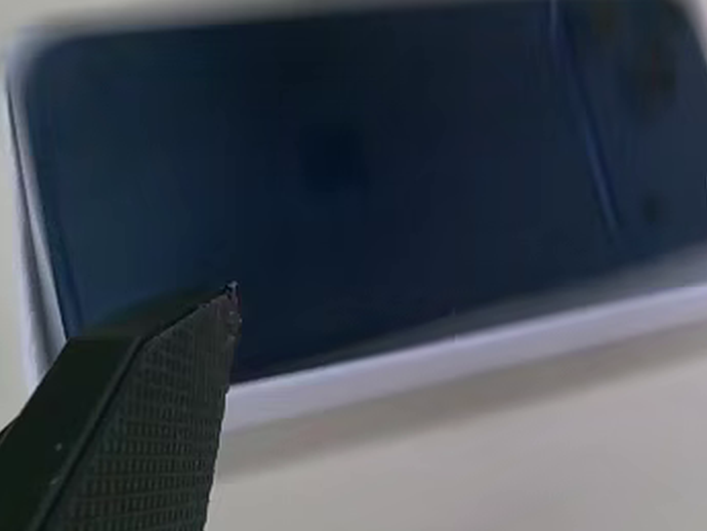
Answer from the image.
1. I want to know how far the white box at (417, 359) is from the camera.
Maybe 6.6 in.
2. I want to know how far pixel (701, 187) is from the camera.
Maybe 7.8 in.
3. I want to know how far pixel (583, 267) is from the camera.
Maybe 7.2 in.
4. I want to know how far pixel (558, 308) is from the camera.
Maybe 7.0 in.
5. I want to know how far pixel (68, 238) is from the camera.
Maybe 6.7 in.
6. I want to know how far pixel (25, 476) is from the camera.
Maybe 2.5 in.
